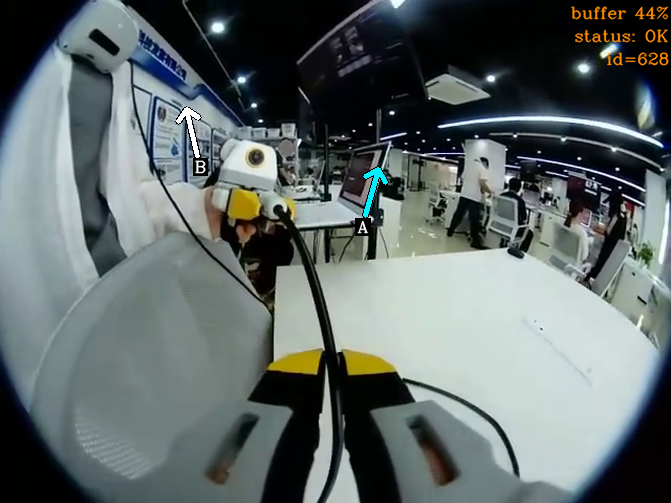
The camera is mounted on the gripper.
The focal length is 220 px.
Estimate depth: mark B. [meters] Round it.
1.7
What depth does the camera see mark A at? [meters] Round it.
0.6
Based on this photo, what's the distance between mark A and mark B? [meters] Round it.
2.6
